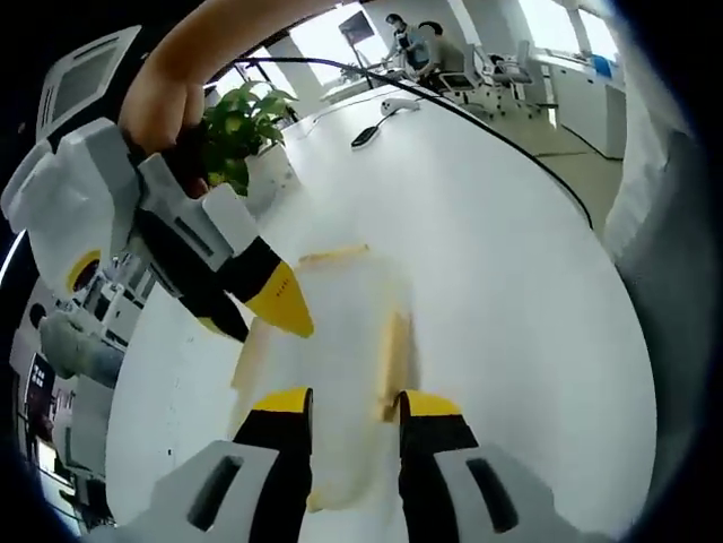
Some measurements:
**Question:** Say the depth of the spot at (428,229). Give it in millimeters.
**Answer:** 266 mm

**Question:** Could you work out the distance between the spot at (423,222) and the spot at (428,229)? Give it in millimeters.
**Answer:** 15 mm

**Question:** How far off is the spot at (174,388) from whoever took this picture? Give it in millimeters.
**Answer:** 295 mm

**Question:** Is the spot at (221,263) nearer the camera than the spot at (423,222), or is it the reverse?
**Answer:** The spot at (221,263)

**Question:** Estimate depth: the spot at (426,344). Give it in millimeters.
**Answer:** 190 mm

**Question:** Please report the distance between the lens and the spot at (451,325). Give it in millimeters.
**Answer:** 190 mm

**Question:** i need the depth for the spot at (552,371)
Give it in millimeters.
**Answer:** 126 mm

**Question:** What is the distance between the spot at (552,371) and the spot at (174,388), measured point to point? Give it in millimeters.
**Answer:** 513 mm

